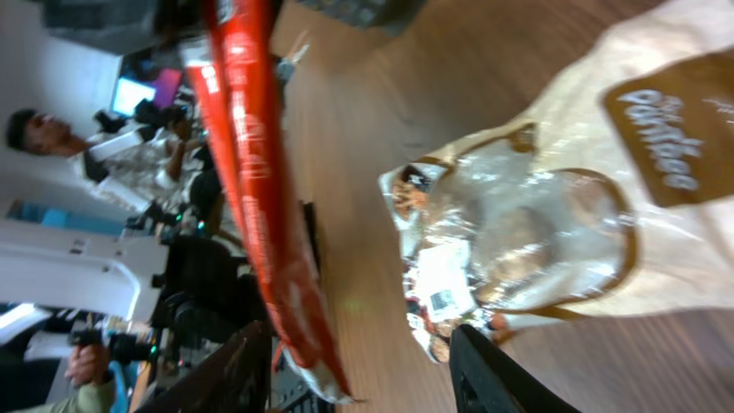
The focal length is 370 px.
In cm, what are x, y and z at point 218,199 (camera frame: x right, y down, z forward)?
(-78.2, -3.1, 199.9)

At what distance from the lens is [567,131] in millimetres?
203

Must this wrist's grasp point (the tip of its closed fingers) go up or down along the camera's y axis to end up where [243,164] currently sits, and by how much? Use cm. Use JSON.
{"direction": "up", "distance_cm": 4.4}

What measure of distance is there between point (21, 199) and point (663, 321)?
16.158ft

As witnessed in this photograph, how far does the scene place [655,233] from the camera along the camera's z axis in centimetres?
15.4

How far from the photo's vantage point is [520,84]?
0.884 ft

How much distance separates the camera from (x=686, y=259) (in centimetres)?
14.7

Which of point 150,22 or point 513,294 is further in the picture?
point 513,294

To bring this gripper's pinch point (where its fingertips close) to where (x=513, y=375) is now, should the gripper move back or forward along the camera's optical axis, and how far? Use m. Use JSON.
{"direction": "back", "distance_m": 0.030}

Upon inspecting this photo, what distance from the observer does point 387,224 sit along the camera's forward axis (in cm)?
36.0

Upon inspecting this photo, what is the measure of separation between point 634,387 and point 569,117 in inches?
5.36

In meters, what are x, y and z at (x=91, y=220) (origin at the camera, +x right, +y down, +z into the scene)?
(-2.879, 0.169, 3.892)

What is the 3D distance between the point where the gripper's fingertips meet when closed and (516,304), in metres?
0.140

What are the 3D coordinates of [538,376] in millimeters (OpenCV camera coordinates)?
(95, 94, 201)

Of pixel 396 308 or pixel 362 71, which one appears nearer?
pixel 396 308

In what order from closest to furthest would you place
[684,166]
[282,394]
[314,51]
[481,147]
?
[684,166] → [481,147] → [282,394] → [314,51]

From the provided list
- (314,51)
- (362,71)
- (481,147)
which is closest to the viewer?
(481,147)

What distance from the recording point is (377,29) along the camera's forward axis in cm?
50.5

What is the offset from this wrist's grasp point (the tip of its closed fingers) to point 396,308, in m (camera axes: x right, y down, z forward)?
(0.027, 0.052, 0.220)

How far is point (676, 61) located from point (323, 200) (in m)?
0.383

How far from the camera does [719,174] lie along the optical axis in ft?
0.486

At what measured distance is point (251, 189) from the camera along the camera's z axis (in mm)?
87

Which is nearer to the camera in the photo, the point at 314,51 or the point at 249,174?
the point at 249,174

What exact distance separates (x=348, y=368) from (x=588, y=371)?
218mm

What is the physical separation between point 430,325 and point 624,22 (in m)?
0.218

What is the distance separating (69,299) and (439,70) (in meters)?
0.376

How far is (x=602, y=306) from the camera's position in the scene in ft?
0.590
